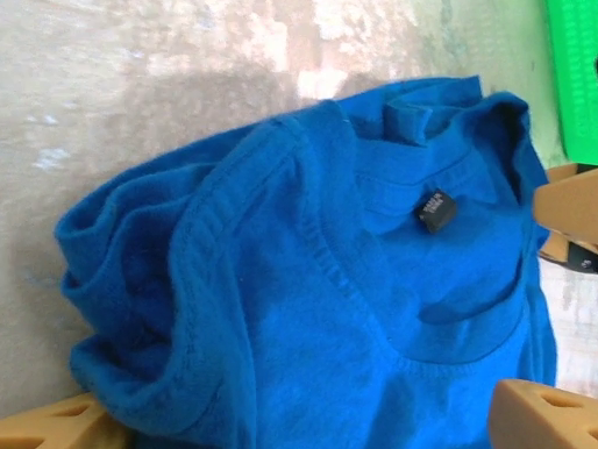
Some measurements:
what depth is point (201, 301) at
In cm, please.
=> 8.7
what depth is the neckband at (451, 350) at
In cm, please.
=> 16.3
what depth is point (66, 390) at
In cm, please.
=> 9.3
